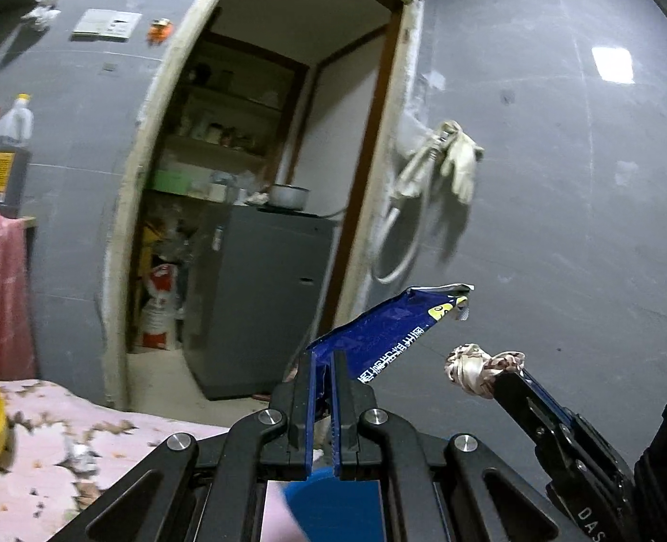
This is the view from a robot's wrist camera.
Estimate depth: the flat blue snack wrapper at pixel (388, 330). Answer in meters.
0.145 m.
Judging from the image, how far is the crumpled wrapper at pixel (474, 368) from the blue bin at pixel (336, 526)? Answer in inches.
22.3 in.
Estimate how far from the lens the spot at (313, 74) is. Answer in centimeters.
183.3 cm.
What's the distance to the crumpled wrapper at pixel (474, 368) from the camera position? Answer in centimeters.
14.6 cm.
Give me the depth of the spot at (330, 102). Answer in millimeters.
1593 mm.
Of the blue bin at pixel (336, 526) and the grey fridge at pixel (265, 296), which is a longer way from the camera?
The grey fridge.
